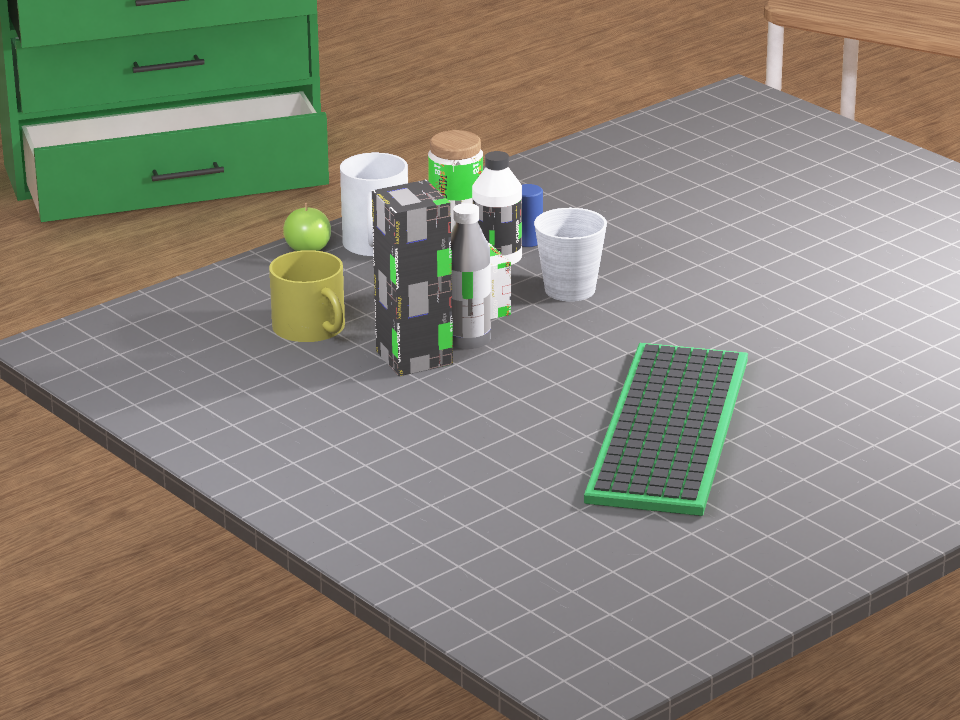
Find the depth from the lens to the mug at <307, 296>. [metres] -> 3.38 m.
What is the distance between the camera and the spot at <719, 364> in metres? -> 3.32 m.
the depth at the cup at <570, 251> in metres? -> 3.45 m.
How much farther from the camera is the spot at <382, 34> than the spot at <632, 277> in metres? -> 2.56 m.
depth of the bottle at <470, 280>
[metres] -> 3.35 m.
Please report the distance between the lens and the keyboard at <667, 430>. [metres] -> 3.18 m.
